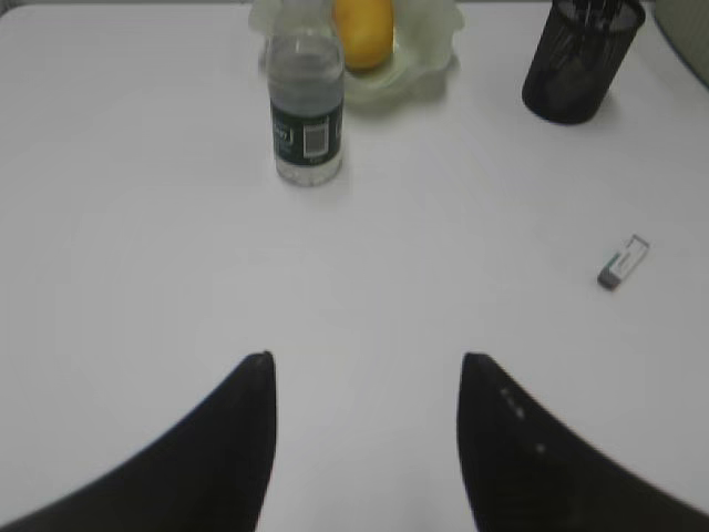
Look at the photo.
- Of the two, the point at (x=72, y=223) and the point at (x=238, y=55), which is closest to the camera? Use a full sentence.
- Between the point at (x=72, y=223) and the point at (x=238, y=55), the lens is nearest to the point at (x=72, y=223).
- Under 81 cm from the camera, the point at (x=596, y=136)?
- Yep.
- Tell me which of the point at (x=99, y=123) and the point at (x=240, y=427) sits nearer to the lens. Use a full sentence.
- Measured from the camera, the closer of the point at (x=99, y=123) and the point at (x=240, y=427) is the point at (x=240, y=427).
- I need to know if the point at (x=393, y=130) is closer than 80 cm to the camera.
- Yep.
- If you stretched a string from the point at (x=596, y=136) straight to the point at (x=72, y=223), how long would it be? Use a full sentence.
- The point at (x=72, y=223) lies at a distance from the point at (x=596, y=136) of about 47.7 cm.
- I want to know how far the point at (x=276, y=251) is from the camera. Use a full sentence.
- The point at (x=276, y=251) lies at roughly 43.3 cm from the camera.
